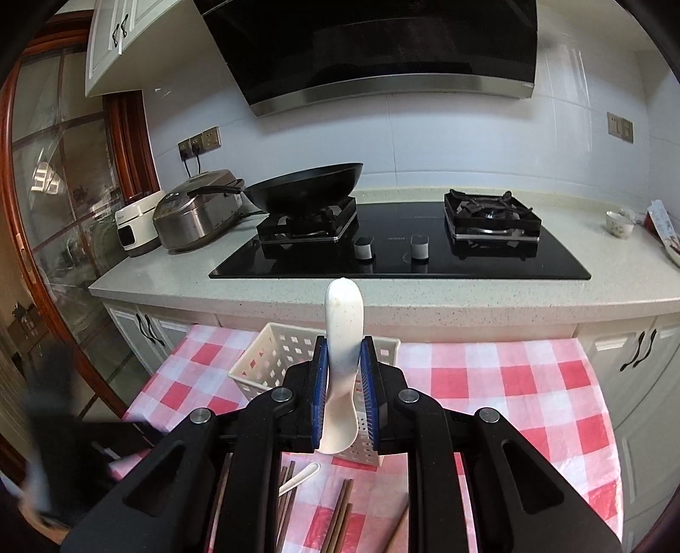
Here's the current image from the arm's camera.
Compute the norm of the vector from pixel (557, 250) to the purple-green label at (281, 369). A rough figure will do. I can't tell, because I don't see any purple-green label.
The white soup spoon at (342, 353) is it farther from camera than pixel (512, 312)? No
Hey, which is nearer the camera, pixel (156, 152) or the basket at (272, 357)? It's the basket at (272, 357).
